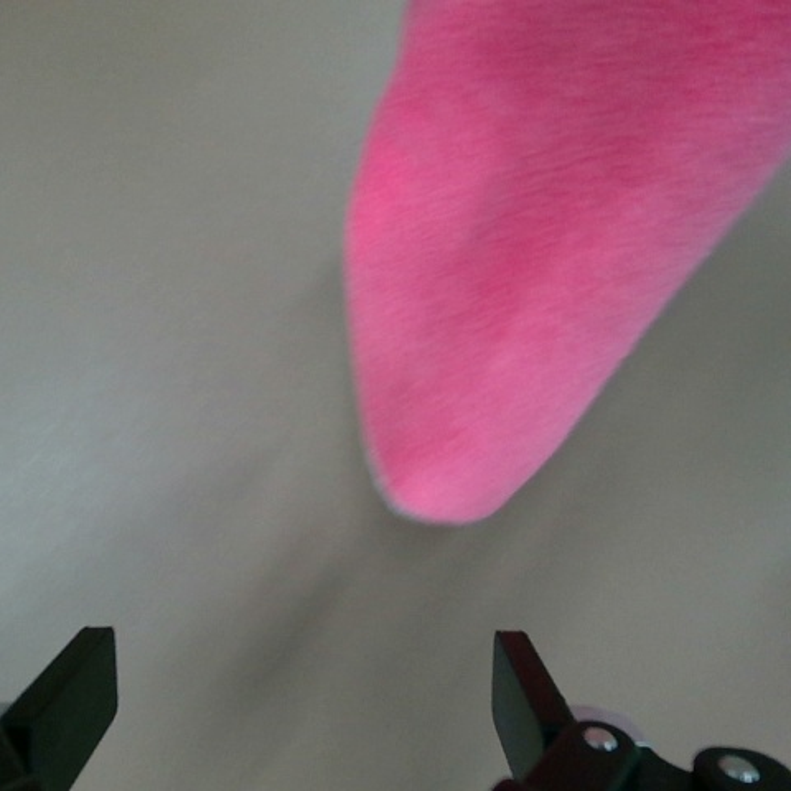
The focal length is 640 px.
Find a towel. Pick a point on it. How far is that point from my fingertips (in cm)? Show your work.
Where the fingertips would meet: at (307, 644), depth ≈ 16.4 cm
Towel: at (541, 280), depth ≈ 17.1 cm
Forward = object depth − fingertip depth = 17.1 − 16.4 = 0.7 cm
Right of the fingertips ≈ 6.2 cm
Down from the fingertips ≈ -9.5 cm
Distance = √(forward² + right² + down²) = √(0.7² + 6.2² + (-9.5)²) = 11.4 cm
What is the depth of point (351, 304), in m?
0.217
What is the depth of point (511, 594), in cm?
39.1
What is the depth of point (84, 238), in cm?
36.3
